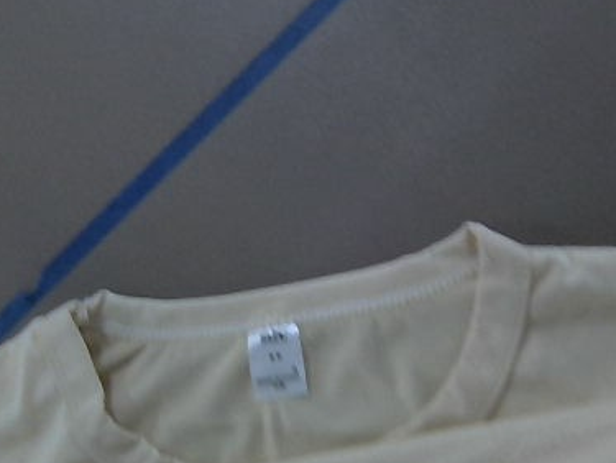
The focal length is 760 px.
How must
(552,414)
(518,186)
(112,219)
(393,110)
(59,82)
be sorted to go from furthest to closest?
(59,82) → (112,219) → (393,110) → (518,186) → (552,414)

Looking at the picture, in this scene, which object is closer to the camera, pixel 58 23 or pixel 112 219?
pixel 112 219

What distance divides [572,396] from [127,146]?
8.13 inches

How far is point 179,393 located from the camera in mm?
297

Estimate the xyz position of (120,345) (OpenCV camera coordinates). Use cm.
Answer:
(-7.5, 4.6, 31.0)

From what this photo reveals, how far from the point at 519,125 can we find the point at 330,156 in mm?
74

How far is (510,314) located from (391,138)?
0.270 ft

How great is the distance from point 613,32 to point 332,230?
5.08 inches

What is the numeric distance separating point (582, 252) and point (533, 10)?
9.7cm

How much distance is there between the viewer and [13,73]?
1.177ft

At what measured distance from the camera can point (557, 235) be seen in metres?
0.269

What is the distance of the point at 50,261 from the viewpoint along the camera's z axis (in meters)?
0.331

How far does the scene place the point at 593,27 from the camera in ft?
0.923

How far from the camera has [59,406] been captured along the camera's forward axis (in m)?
0.312

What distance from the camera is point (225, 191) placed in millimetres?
313

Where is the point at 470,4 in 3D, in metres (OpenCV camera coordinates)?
(0.064, -0.090, 0.299)

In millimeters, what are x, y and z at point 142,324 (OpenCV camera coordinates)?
(-66, 37, 309)

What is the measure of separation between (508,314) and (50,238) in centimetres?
19.5

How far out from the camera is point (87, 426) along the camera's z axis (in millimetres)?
306

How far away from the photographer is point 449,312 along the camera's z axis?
0.898 feet

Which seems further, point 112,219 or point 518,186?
point 112,219

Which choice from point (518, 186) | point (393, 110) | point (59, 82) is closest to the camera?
point (518, 186)

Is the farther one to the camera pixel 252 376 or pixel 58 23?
pixel 58 23
